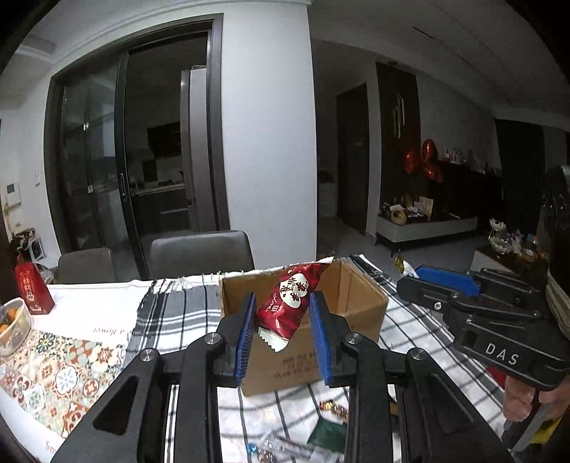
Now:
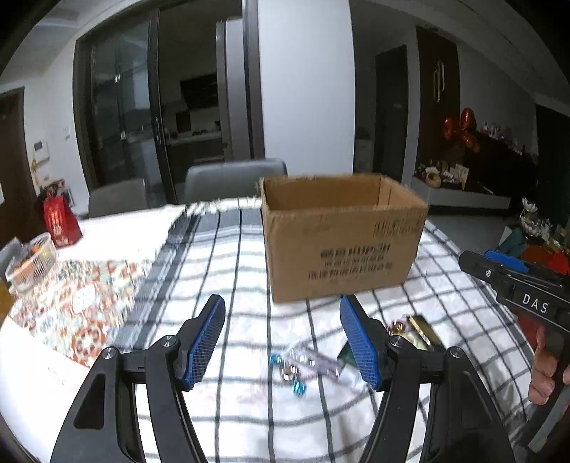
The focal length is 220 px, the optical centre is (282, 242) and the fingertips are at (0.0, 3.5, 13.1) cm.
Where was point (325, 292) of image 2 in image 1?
[291, 384]
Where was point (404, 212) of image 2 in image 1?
[363, 315]
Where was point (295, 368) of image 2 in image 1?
[270, 455]
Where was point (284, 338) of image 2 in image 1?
[258, 428]
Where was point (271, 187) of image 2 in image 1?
[230, 287]
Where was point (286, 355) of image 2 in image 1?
[262, 444]
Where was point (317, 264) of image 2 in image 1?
[281, 368]
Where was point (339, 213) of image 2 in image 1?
[297, 331]
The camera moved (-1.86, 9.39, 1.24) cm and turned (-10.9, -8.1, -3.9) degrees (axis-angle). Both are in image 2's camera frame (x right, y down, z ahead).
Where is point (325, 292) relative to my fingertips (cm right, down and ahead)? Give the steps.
In image 1: (291, 384)
Lens distortion: too large to triangulate
Estimated depth ≈ 32.0 cm
Right of the camera ≈ 6.4 cm
Down from the camera ≈ 7.6 cm
Offset = (right, down, depth) - fingertips = (6.4, 7.6, 32.0) - (0.0, 3.5, 13.1) = (6.4, 4.1, 18.9) cm
Between the fingers? no
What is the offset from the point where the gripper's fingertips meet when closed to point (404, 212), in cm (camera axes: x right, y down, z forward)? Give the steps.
In image 1: (363, 315)
Lens distortion: too large to triangulate
Estimated depth ≈ 25.3 cm
Right of the camera ≈ 15.9 cm
Down from the camera ≈ -3.9 cm
Offset = (right, down, depth) - fingertips = (15.9, -3.9, 25.3) - (0.0, 3.5, 13.1) = (15.9, -7.4, 12.2) cm
Between the fingers? no
